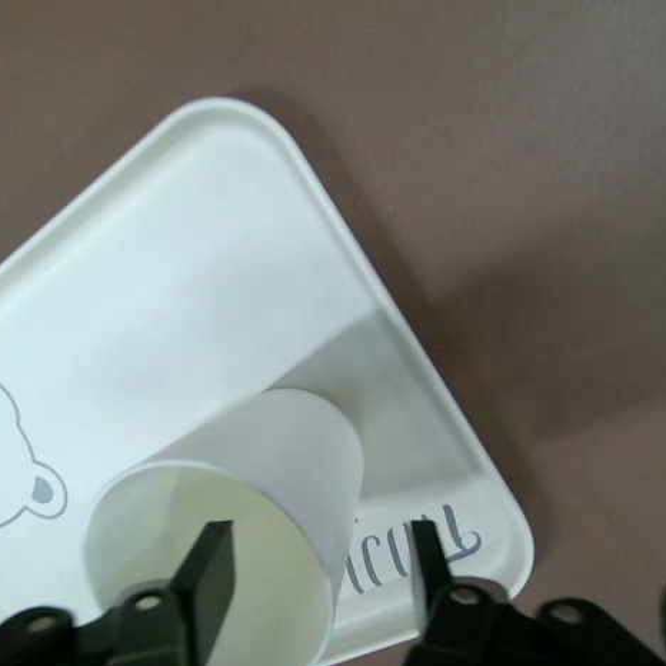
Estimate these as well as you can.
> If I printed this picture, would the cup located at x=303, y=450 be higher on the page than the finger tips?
Yes.
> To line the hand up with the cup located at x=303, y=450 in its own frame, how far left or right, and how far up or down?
0.5 cm to the left and 2.7 cm up.
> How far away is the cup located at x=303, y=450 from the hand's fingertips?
2.9 cm.
